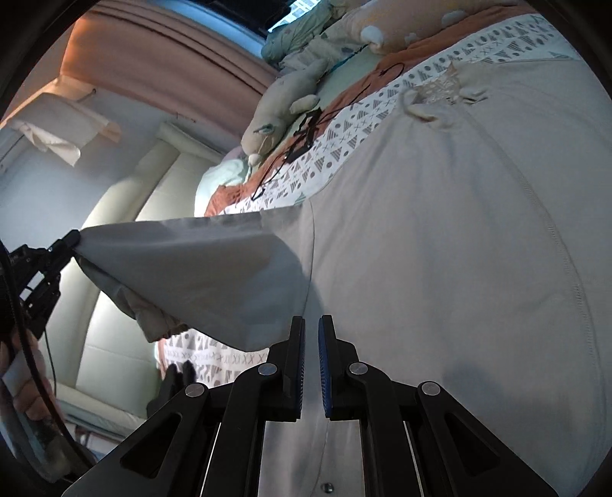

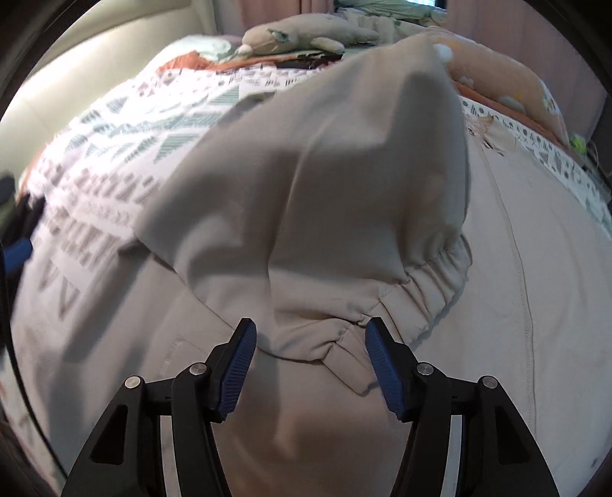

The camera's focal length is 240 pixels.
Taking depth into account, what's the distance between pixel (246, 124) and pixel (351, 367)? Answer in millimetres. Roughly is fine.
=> 126 mm
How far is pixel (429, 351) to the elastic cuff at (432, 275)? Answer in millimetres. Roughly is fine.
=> 43 mm
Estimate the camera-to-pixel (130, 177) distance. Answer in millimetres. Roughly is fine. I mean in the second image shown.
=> 225 mm
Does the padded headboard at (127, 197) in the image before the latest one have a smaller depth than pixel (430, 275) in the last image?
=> no
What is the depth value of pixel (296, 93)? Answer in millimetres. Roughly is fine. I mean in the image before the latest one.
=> 840 mm
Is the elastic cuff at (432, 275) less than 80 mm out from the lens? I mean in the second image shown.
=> no
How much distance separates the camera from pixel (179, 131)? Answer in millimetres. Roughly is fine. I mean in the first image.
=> 1256 mm
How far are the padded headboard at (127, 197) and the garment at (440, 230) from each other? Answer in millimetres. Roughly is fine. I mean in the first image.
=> 1348 mm
